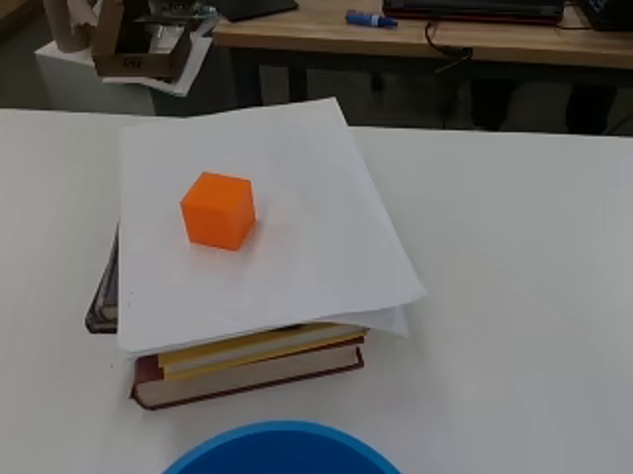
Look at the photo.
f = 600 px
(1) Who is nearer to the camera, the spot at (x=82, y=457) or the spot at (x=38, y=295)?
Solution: The spot at (x=82, y=457) and the spot at (x=38, y=295) differ in depth, and the closer of them is the spot at (x=82, y=457).
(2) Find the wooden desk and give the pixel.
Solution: (x=416, y=34)
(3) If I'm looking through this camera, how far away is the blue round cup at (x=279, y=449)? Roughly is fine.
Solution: The distance from the camera to the blue round cup at (x=279, y=449) is 14 in.
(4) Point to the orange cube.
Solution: (x=218, y=210)
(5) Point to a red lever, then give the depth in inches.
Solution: I can't find the red lever in this picture.
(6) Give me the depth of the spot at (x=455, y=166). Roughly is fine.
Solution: The picture puts the spot at (x=455, y=166) at a depth of 29 in.
